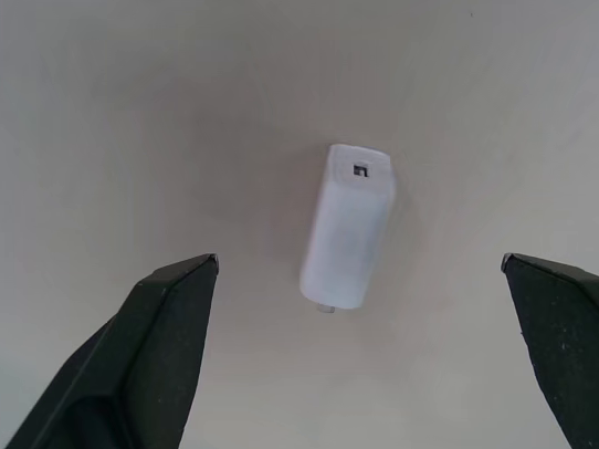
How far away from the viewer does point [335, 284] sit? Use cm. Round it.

15cm

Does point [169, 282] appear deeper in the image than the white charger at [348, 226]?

no

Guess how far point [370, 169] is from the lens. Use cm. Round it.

14cm

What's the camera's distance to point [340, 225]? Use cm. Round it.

14cm

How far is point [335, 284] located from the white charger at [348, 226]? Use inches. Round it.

1in

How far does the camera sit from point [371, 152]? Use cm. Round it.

15cm

